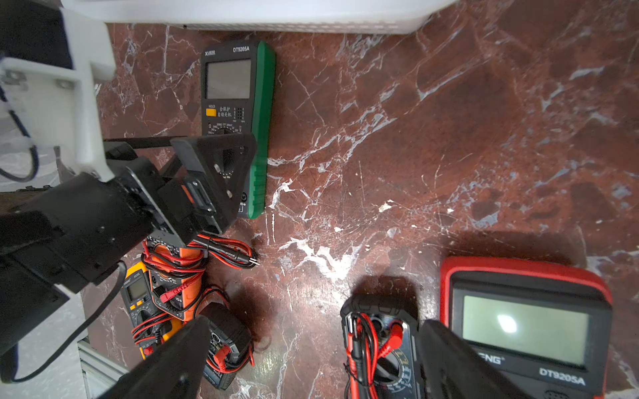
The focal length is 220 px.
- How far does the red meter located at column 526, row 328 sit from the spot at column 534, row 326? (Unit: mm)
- About 5 millimetres.
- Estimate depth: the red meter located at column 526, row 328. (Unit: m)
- About 0.145 metres.
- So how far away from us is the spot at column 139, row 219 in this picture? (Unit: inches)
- About 6.1 inches.
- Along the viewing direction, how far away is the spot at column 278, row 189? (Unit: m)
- About 0.254 metres.
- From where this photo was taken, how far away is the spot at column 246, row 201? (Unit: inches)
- About 9.6 inches.
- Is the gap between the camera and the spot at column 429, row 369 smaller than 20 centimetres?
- Yep.
